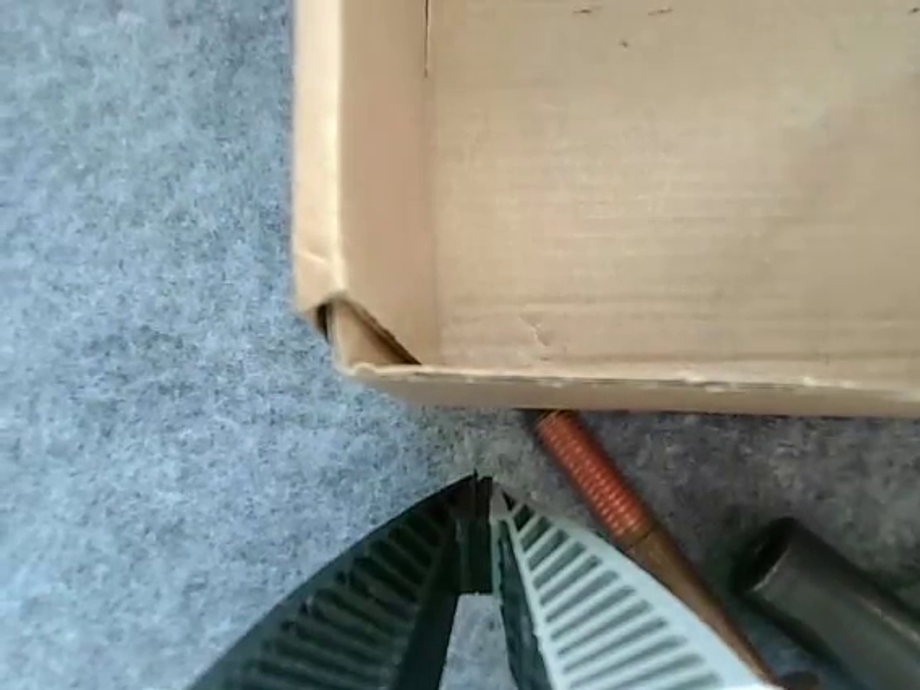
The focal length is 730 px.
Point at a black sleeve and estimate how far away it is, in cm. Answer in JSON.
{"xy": [844, 616], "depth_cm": 12.3}
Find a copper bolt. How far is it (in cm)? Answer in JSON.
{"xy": [608, 485], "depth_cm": 12.9}
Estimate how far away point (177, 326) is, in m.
0.14
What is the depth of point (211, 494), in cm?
13.4
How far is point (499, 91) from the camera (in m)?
0.14
